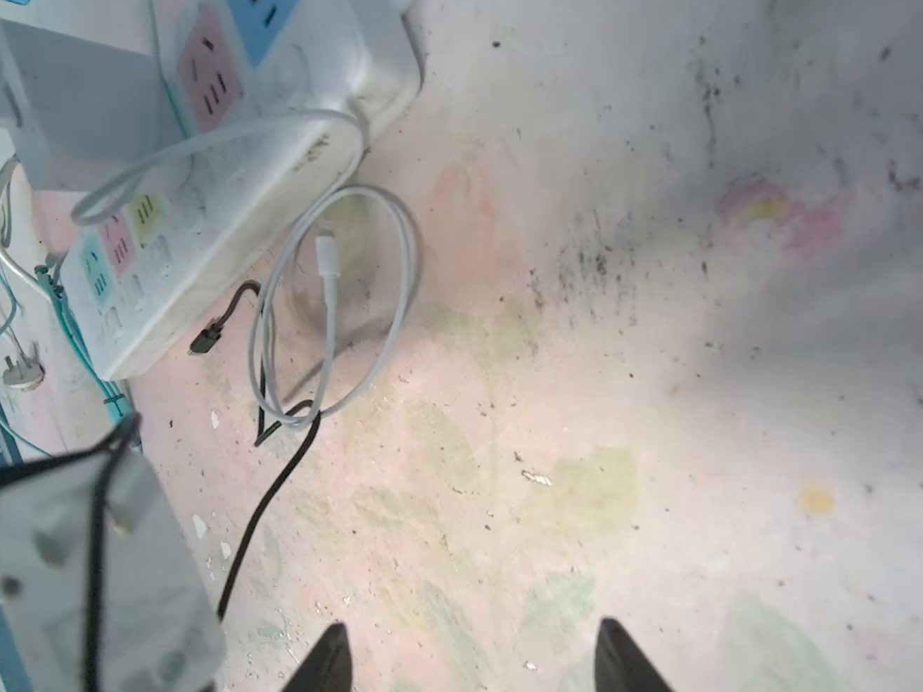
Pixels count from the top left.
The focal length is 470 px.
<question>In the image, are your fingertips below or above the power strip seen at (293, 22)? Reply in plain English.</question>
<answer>In the image, the fingertips are below the power strip seen at (293, 22).</answer>
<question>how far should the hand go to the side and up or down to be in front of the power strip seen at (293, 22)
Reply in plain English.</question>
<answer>To center the power strip seen at (293, 22) on the tool axis, the gripper moves 5.6 cm to the left and 11.3 cm up.</answer>
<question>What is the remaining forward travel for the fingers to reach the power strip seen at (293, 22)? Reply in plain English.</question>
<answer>The forward offset of the power strip seen at (293, 22) from the gripper's fingertips along the gripper's axis is 12.1 cm.</answer>
